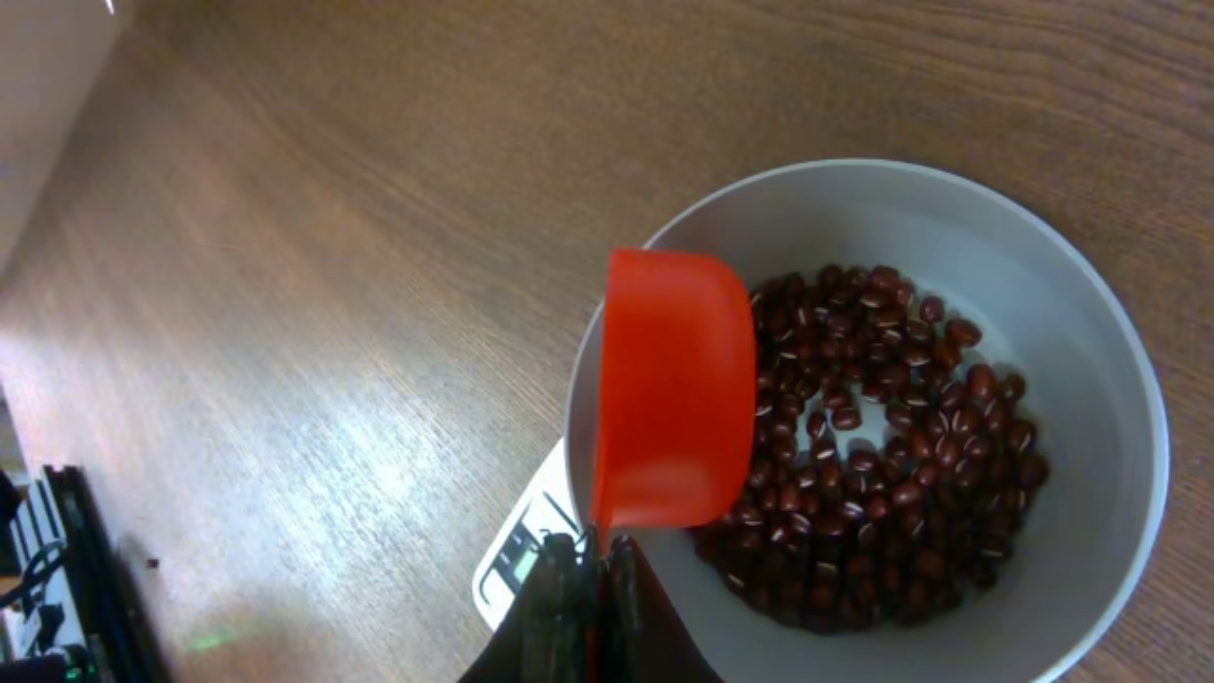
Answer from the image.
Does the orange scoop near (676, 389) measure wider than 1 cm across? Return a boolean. True
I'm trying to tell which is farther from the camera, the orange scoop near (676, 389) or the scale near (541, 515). The scale.
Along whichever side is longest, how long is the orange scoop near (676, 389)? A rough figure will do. 5 cm.
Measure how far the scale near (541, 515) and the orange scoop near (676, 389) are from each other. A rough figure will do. 15 cm.
